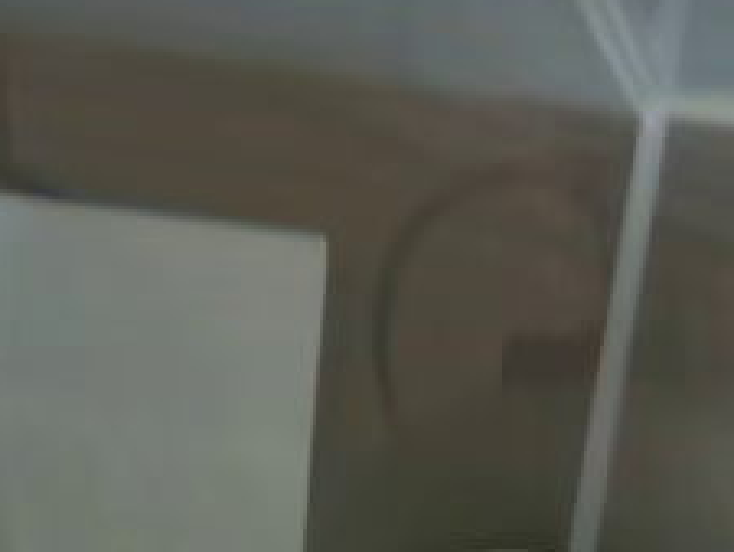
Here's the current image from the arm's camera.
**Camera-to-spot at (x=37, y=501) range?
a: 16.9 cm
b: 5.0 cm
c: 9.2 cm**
a

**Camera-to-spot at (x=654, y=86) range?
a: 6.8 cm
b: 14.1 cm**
b

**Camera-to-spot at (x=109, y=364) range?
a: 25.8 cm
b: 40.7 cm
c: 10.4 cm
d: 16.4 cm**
d

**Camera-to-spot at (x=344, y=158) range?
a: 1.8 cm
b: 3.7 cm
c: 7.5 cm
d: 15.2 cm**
d

